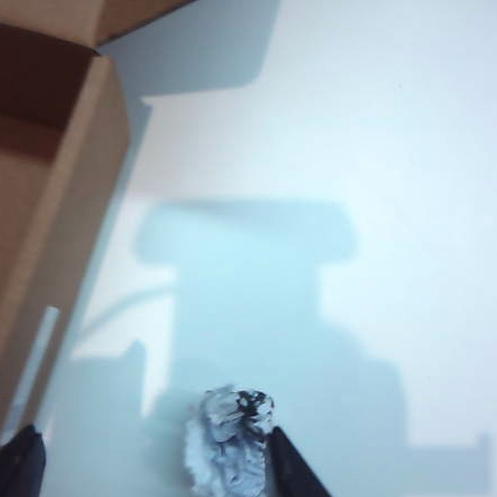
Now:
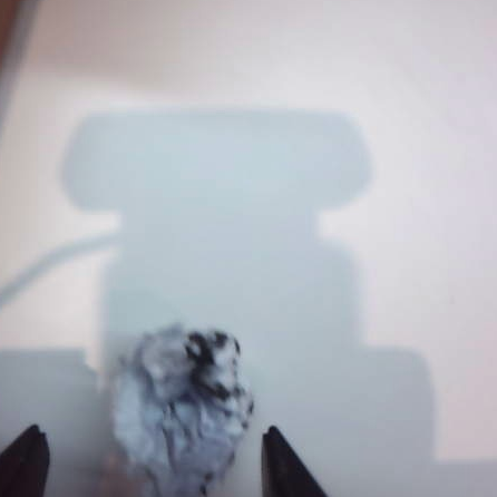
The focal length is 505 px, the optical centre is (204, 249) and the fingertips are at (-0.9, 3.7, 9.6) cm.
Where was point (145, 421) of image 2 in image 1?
[205, 456]
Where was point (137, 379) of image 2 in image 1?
[201, 424]
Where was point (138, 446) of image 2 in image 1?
[201, 473]
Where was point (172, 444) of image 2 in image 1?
[224, 474]
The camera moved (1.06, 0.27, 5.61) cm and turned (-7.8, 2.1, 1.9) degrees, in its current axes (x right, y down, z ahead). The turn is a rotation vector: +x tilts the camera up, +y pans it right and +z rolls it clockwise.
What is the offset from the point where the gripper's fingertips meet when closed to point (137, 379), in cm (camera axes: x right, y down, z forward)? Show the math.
Same point in image 1: (201, 424)
Lens distortion: small
Corrected for the turn = (201, 424) rotated by (7.8, -2.1, -1.9) degrees = (187, 350)
Parallax in x = 187 − 137 = 50 px
Pixels from centre = 187 − 204 = -17 px
Depth = (focal length × move right − pixels from centre × move ahead) ÷ parallax = (505 × 1.06 − (-17) × 5.61) ÷ 50 = (535.3 − (-95.37)) ÷ 50 = 630.67 ÷ 50 = 12.6 cm
Right of the camera = (x − centre x) × depth ÷ focal length = (137 − 204) × 12.6 ÷ 505 = -1.7 cm
Down from the camera = (y − centre y) × depth ÷ focal length = (379 − 249) × 12.6 ÷ 505 = 3.2 cm
Offset = (right, down, depth) − fingertips = (-1.7, 3.2, 12.6) − (-0.9, 3.7, 9.6) = (-0.8, -0.5, 3.0) cm
Is that point where the fingertips would close? no
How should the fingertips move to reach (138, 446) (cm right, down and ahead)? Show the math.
Same point in image 1: (201, 473)
Lens distortion: small
Corrected for the turn = (201, 473) rotated by (7.8, -2.1, -1.9) degrees = (189, 395)
Parallax in x = 189 − 138 = 51 px
Pixels from centre = 189 − 204 = -15 px
Depth = (focal length × move right − pixels from centre × move ahead) ÷ parallax = (505 × 1.06 − (-15) × 5.61) ÷ 51 = (535.3 − (-84.15)) ÷ 51 = 619.45 ÷ 51 = 12.1 cm
Right of the camera = (x − centre x) × depth ÷ focal length = (138 − 204) × 12.1 ÷ 505 = -1.6 cm
Down from the camera = (y − centre y) × depth ÷ focal length = (446 − 249) × 12.1 ÷ 505 = 4.7 cm
Offset = (right, down, depth) − fingertips = (-1.6, 4.7, 12.1) − (-0.9, 3.7, 9.6) = (-0.7, 1.0, 2.5) cm
Is that point where the fingertips would close? no
